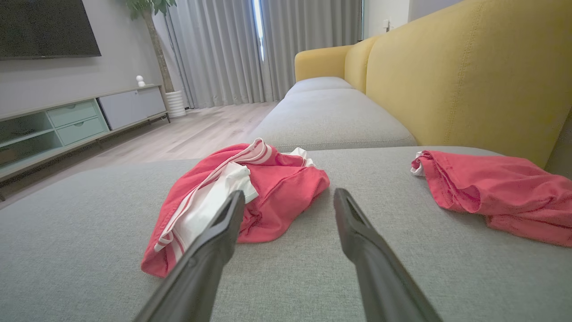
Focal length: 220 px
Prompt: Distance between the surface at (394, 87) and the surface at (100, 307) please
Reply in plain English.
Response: Estimated: 1.073 meters.

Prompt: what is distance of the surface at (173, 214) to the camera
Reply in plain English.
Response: Roughly 0.241 meters from the viewpoint.

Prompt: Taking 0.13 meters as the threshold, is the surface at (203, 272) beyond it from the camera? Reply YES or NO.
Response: NO

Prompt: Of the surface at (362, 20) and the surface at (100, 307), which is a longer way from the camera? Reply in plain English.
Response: I'd go with the surface at (362, 20).

